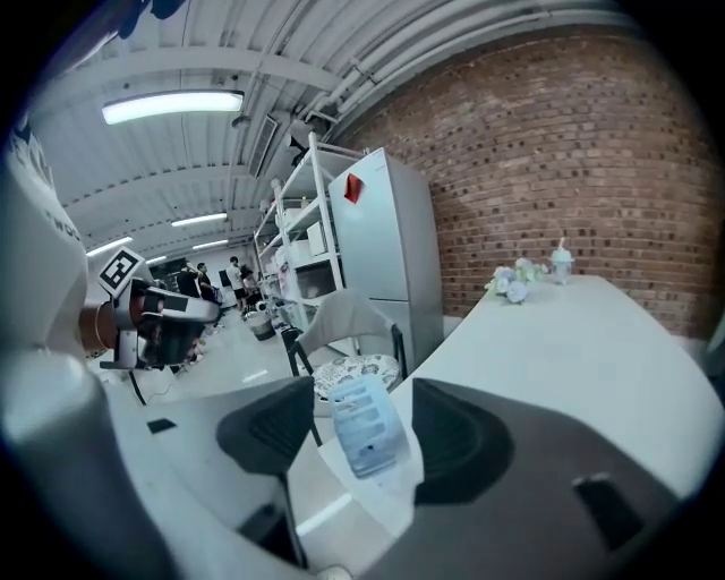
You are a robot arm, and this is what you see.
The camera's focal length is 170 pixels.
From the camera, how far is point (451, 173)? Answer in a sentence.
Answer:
Measured from the camera, point (451, 173) is 1.020 m away.
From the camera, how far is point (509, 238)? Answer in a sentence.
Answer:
Measured from the camera, point (509, 238) is 0.888 m away.
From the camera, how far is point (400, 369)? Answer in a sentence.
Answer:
Measured from the camera, point (400, 369) is 0.682 m away.
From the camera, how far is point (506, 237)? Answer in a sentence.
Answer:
Measured from the camera, point (506, 237) is 0.898 m away.
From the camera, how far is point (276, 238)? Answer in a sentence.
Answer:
Measured from the camera, point (276, 238) is 2.041 m away.
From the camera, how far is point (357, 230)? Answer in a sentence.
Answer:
Measured from the camera, point (357, 230) is 1.017 m away.
